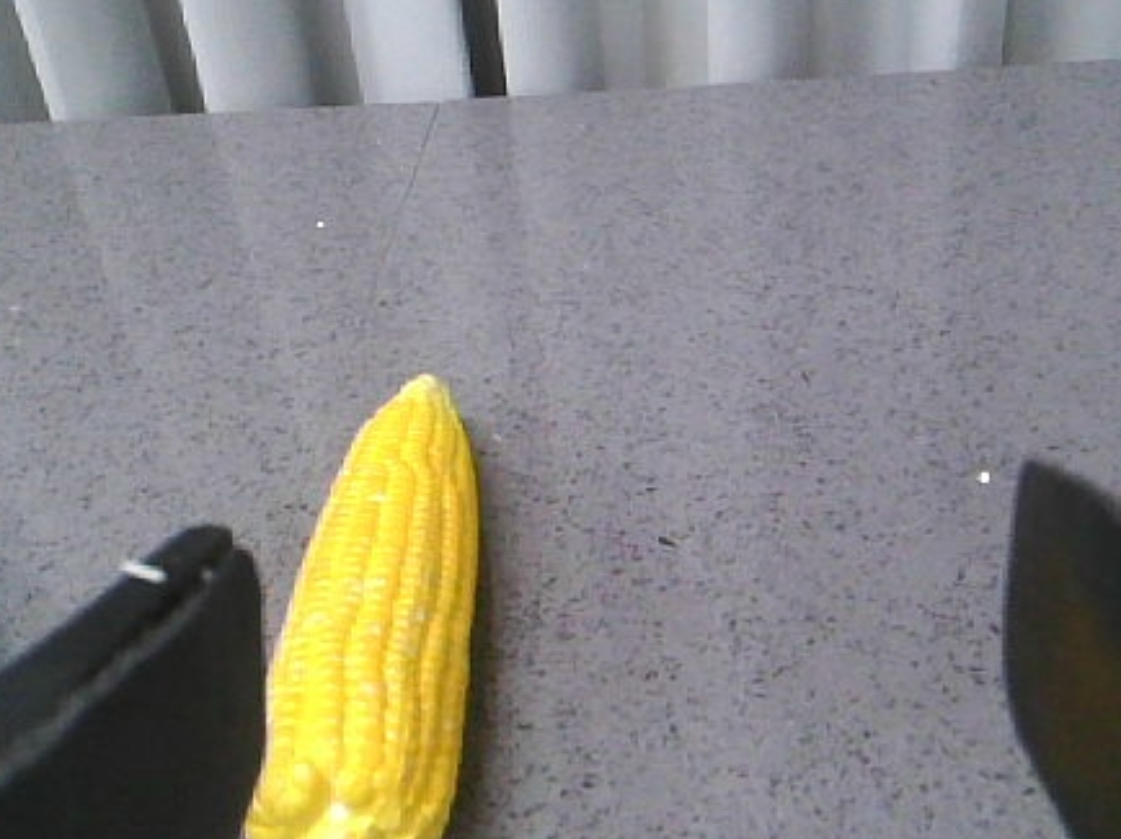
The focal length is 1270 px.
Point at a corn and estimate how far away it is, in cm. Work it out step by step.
Pixel: (370, 669)
Edge pixels: (285, 626), (466, 654)
Apparent span = √((466 − 285)² + (654 − 626)²) = 183 px
Physical span ≈ 4.6 cm
Depth = focal length × physical span ÷ apparent span = 1270 × 4.6 ÷ 183 = 31.9 cm
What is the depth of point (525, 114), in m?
0.678
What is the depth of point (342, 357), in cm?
49.6
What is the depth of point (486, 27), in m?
0.724
